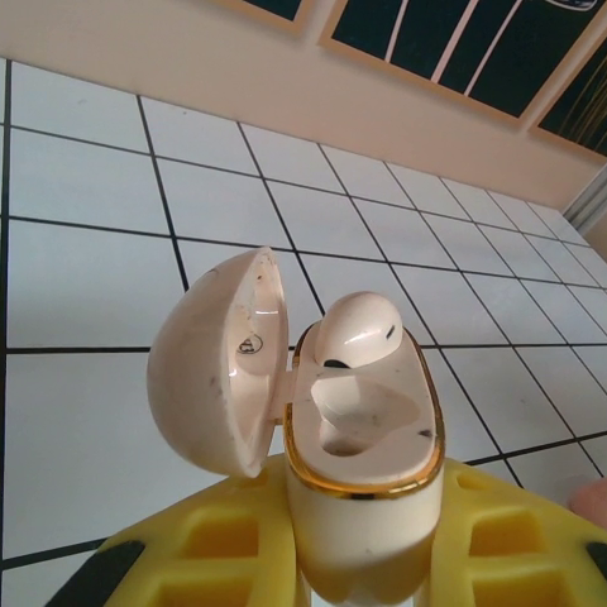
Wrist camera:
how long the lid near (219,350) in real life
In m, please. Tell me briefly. About 0.036 metres, I think.
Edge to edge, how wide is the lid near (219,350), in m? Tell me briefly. Roughly 0.022 metres.
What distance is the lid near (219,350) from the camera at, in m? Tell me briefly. Maybe 0.074 metres.
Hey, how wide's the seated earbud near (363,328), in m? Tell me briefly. Approximately 0.015 metres.
